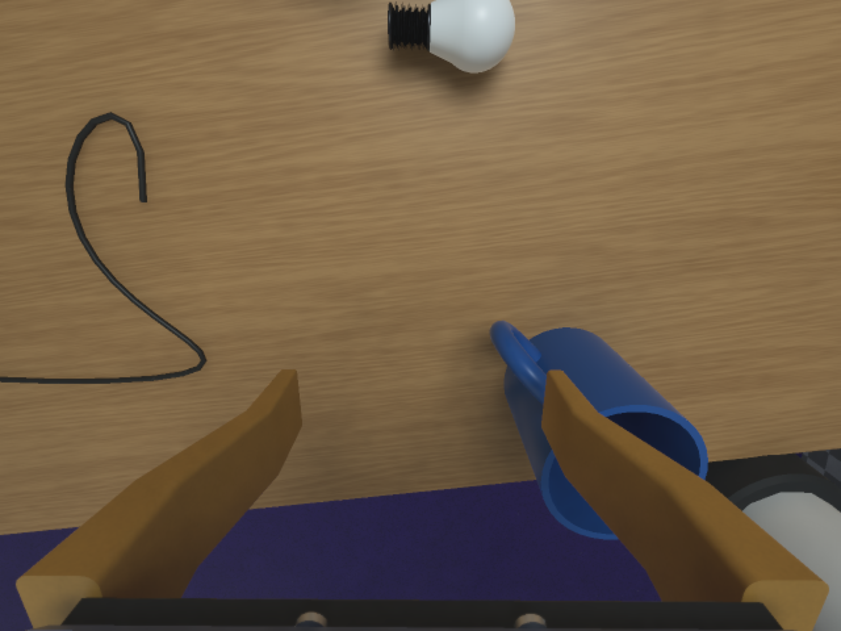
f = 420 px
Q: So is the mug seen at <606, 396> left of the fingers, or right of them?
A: My answer: right.
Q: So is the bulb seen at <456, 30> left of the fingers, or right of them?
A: My answer: right.
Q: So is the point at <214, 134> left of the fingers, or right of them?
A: My answer: left.
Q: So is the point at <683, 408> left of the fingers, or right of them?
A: My answer: right.
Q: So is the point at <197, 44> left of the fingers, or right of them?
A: My answer: left.
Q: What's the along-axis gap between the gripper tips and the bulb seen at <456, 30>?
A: Estimated 5.7 cm.
